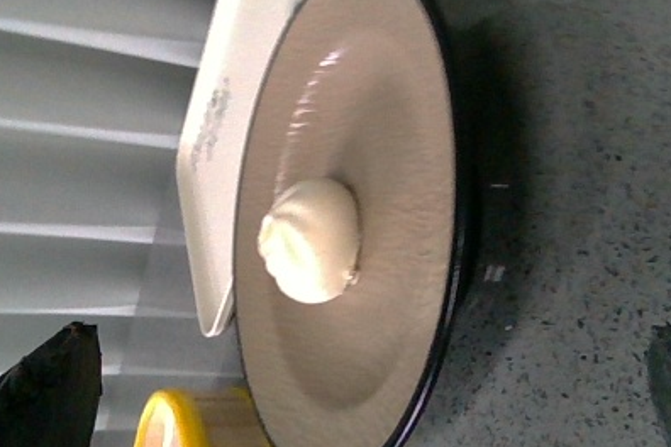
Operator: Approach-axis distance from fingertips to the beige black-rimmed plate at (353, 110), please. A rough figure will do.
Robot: In the pointing direction, the distance still to close between the jaws and the beige black-rimmed plate at (353, 110) is 0.22 m.
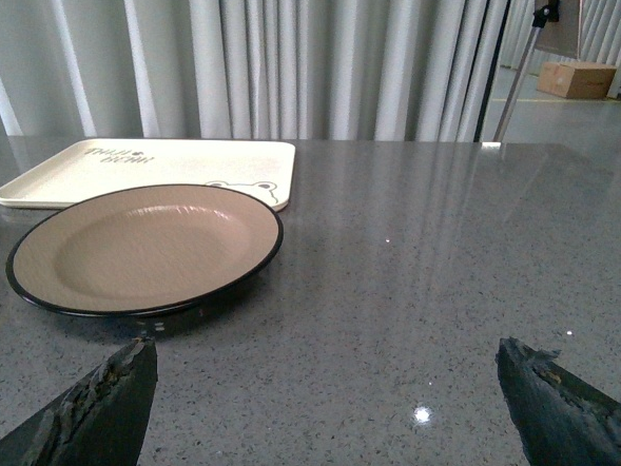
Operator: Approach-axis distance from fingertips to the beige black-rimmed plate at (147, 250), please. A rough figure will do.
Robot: In the pointing direction, the distance still to close between the jaws and the beige black-rimmed plate at (147, 250) is 0.26 m.
